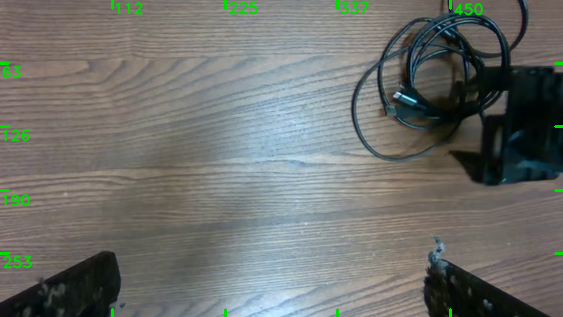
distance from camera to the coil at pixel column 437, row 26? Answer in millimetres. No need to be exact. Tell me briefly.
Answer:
About 395 millimeters.
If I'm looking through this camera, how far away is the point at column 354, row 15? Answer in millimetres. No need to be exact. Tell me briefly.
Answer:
It's roughly 393 millimeters from the lens.
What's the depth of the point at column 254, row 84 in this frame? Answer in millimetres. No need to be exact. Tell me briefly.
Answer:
It's 373 millimeters away.
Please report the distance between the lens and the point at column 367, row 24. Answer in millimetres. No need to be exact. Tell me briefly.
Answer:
Looks like 396 millimeters.
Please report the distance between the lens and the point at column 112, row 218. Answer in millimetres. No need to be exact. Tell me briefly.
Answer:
Maybe 348 millimeters.
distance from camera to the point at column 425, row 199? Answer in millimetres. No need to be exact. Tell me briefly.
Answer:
Maybe 409 millimeters.
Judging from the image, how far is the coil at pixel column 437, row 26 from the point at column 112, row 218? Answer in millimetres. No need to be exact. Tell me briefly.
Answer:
That's roughly 453 millimeters.
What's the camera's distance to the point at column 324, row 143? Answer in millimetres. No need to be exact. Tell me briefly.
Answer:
Somewhere near 387 millimeters.
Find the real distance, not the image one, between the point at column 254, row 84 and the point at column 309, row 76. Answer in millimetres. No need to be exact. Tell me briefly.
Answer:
It's about 67 millimeters.
